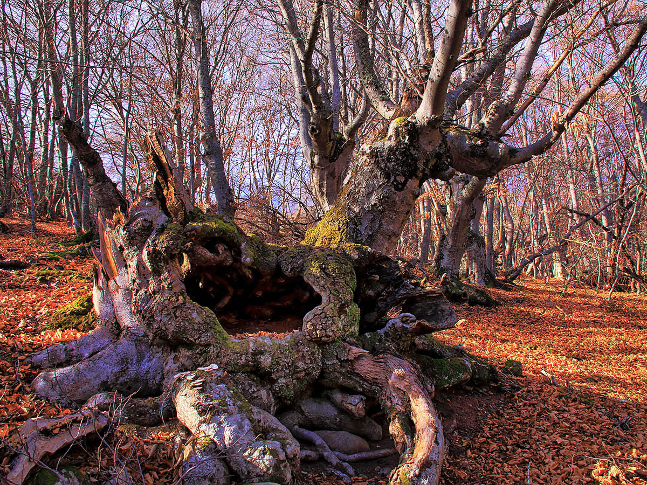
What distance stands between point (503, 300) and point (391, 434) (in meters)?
8.03

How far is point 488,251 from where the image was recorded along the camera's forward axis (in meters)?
15.4

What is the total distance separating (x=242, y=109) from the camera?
19542 mm

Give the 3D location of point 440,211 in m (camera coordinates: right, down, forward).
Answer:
(3.52, -0.94, 11.29)

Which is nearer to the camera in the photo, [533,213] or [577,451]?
[577,451]

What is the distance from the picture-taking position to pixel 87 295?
4.41m

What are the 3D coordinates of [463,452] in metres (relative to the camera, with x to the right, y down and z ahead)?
(1.18, 1.77, 3.14)

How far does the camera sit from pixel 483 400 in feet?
13.4

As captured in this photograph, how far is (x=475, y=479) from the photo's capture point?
9.15ft

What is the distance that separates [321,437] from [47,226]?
12.3m

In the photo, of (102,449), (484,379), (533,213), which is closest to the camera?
(102,449)

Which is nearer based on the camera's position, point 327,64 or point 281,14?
point 281,14

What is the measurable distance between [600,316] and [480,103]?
6254mm

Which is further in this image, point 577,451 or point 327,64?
point 327,64

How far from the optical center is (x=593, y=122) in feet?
38.3

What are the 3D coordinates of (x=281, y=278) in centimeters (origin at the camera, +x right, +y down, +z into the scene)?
(-45, 38, 403)

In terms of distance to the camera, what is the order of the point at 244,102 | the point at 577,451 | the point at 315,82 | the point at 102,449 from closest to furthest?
the point at 102,449 → the point at 577,451 → the point at 315,82 → the point at 244,102

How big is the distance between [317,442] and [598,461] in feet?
7.32

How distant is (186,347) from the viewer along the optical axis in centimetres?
324

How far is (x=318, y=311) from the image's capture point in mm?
3385

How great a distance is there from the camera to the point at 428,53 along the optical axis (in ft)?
19.0

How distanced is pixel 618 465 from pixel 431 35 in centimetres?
608

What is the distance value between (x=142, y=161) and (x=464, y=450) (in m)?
14.8
